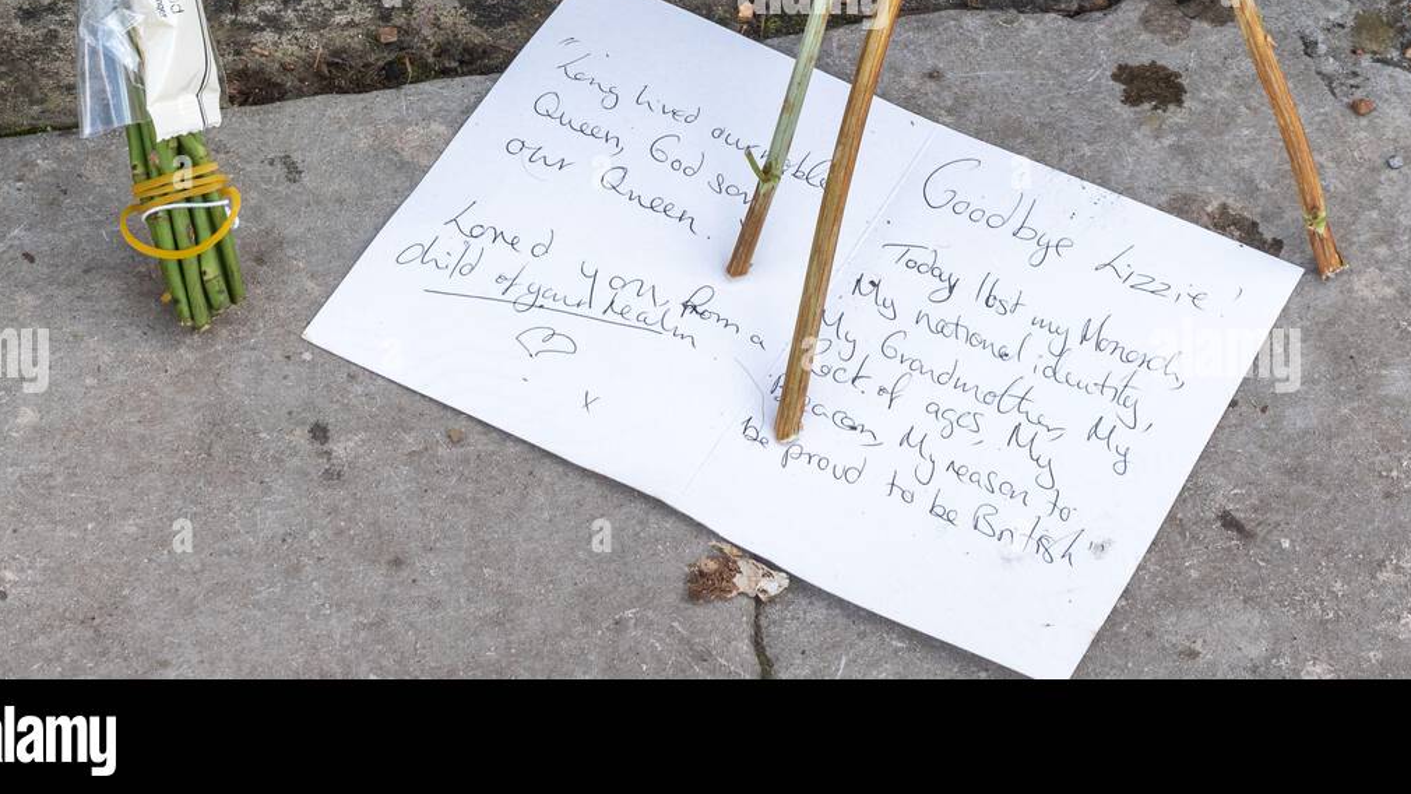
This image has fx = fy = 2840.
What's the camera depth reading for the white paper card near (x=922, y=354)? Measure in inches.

31.5 in

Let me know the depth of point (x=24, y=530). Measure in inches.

29.8 in

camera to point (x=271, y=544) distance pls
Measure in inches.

29.8 in

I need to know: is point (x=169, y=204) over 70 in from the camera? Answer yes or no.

No

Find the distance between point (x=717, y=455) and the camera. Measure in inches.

30.6 in

